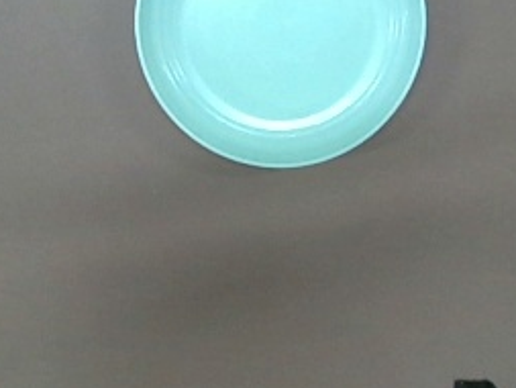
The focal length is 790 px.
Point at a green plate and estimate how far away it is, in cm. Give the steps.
Position in the image: (280, 17)
Edge pixels: (135, 21), (425, 21)
Size in pixels = 425 - 135 = 290 px
True size ≈ 19.6 cm
Distance from the camera = focal length × true size / size in pixels = 790 × 19.6 / 290 = 53.4 cm
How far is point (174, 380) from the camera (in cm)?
59.8
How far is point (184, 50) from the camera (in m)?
0.56
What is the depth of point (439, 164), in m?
0.58
